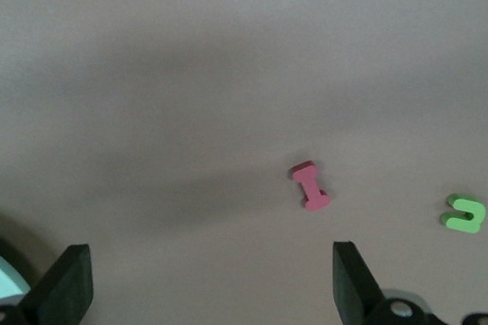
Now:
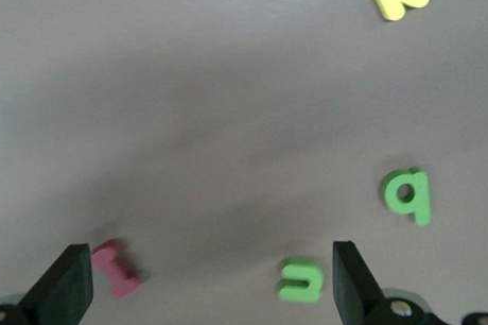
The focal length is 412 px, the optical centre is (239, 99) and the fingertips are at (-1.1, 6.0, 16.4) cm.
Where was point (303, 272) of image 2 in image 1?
[469, 206]
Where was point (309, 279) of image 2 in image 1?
[474, 213]
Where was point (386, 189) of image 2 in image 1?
out of view
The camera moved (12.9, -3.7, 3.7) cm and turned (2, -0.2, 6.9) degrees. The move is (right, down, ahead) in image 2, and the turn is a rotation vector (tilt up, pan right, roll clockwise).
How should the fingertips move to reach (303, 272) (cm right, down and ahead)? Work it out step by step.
Same point in image 1: (469, 206)
Lens distortion: small
With the camera's turn undone = (469, 206) rotated by (-2, 0.2, -6.9) degrees = (485, 193)
Parallax in x = 485 − 303 = 182 px
Pixels from centre = 485 − 239 = 246 px
Depth = (focal length × move right − pixels from centre × move ahead) / parallax = (412 × 12.9 − 246 × 3.7) / 182 = (5314.8 − 910.2) / 182 = 4404.6 / 182 = 24.2 cm
Right of the camera = (x − centre x) × depth / focal length = (303 − 239) × 24.2 / 412 = 3.8 cm
Down from the camera = (y − centre y) × depth / focal length = (272 − 99) × 24.2 / 412 = 10.2 cm
Offset = (right, down, depth) − fingertips = (3.8, 10.2, 24.2) − (-1.1, 6.0, 16.4) = (4.9, 4.2, 7.8) cm
If I closed now, would that point be between the fingertips? no
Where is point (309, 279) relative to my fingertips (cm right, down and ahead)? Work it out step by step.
Same point in image 1: (474, 213)
Lens distortion: small
With the camera's turn undone = (474, 213) rotated by (-2, 0.2, -6.9) degrees = (491, 199)
Parallax in x = 491 − 309 = 182 px
Pixels from centre = 491 − 239 = 252 px
Depth = (focal length × move right − pixels from centre × move ahead) / parallax = (412 × 12.9 − 252 × 3.7) / 182 = (5314.8 − 932.4) / 182 = 4382.4 / 182 = 24.1 cm
Right of the camera = (x − centre x) × depth / focal length = (309 − 239) × 24.1 / 412 = 4.1 cm
Down from the camera = (y − centre y) × depth / focal length = (279 − 99) × 24.1 / 412 = 10.5 cm
Offset = (right, down, depth) − fingertips = (4.1, 10.5, 24.1) − (-1.1, 6.0, 16.4) = (5.2, 4.5, 7.7) cm
If I closed now, would that point be between the fingertips? no
